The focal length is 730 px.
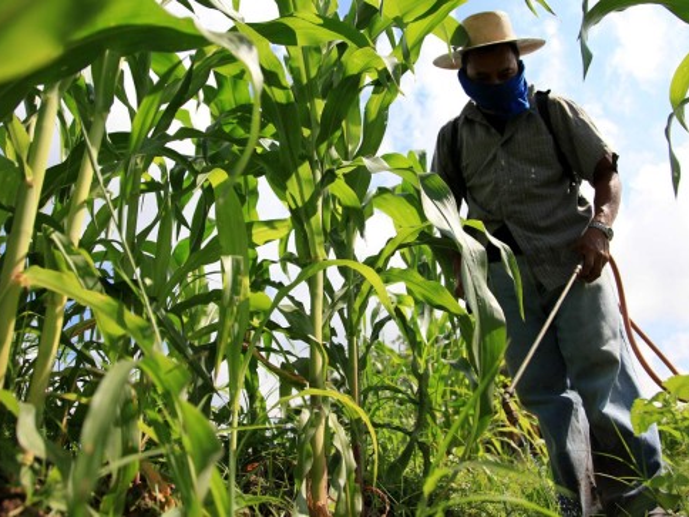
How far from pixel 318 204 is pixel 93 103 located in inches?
16.9

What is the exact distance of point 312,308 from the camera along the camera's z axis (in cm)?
140

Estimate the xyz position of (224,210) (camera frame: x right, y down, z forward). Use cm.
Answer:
(-18, -7, 109)

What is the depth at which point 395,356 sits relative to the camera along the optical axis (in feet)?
7.49

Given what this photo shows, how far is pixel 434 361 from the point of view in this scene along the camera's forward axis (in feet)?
7.47

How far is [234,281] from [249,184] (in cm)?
67

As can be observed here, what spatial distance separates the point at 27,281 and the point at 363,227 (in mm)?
761

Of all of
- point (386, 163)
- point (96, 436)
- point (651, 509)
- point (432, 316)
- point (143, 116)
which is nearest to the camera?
point (96, 436)

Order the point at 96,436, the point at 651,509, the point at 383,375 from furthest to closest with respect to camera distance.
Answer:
the point at 383,375
the point at 651,509
the point at 96,436

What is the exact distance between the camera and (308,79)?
4.58 ft

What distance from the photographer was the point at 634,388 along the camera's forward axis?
6.38 feet

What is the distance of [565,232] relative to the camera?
1.95 meters

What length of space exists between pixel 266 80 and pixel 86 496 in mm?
808

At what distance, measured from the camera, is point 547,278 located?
1922 millimetres

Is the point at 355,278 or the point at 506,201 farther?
the point at 506,201

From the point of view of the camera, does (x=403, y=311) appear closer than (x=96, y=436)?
No

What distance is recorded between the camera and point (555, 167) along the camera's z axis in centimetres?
201

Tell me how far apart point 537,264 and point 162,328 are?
1.20m

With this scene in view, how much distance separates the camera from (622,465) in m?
1.93

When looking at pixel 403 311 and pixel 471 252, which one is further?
pixel 403 311

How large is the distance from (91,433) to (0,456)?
321 mm

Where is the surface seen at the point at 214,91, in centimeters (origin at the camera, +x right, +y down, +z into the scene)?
(-29, -37, 160)

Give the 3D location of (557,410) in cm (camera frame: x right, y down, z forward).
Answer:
(57, 41, 195)
